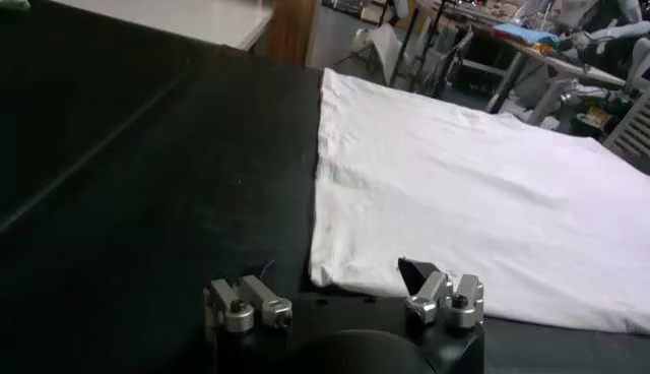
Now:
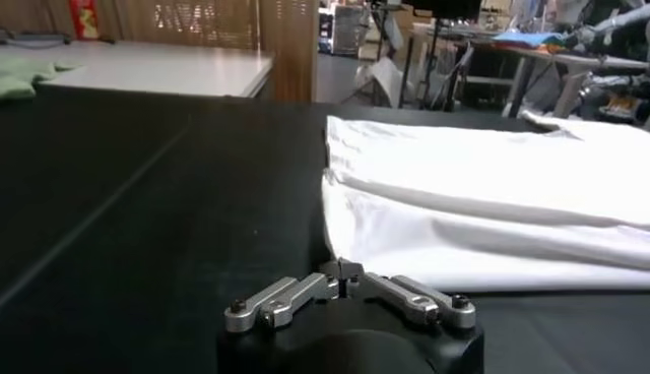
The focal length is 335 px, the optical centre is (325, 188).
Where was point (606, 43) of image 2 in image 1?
[598, 52]
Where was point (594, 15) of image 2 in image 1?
[595, 21]
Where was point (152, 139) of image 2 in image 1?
[151, 79]
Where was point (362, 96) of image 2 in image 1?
[357, 59]
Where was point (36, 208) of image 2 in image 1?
[45, 130]
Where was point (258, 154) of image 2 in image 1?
[250, 111]
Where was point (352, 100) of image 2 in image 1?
[348, 62]
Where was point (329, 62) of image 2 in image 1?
[330, 17]
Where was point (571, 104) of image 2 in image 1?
[550, 107]
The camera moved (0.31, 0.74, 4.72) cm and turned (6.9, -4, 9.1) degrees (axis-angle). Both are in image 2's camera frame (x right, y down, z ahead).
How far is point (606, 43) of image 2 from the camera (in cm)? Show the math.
In image 1: (598, 52)
Lens distortion: small
Without the rotation = (598, 52) rotated by (-6.9, 4, -9.1) degrees = (602, 48)
Disparity in y = 48 − 43 = 5 px, too small to triangulate
Depth by eye ≈ 219.6 cm
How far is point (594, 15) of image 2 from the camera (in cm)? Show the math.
In image 1: (595, 21)
Lens distortion: small
Without the rotation = (595, 21) rotated by (-6.9, 4, -9.1) degrees = (591, 20)
Disparity in y = 20 − 15 = 5 px, too small to triangulate
Depth by eye ≈ 236.4 cm
